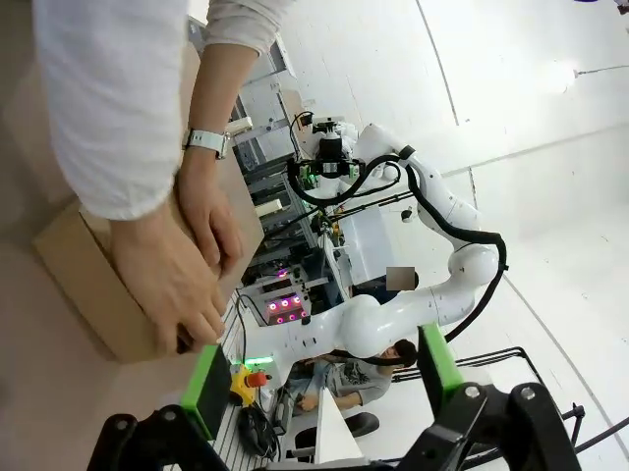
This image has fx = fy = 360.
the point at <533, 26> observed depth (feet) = 10.3
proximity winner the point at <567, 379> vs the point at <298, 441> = point at <298, 441>
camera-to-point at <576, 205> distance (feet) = 13.0
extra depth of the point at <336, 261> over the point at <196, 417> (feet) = 8.4
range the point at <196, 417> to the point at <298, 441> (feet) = 5.6
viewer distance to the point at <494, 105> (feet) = 11.9
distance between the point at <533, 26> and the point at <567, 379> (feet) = 12.7
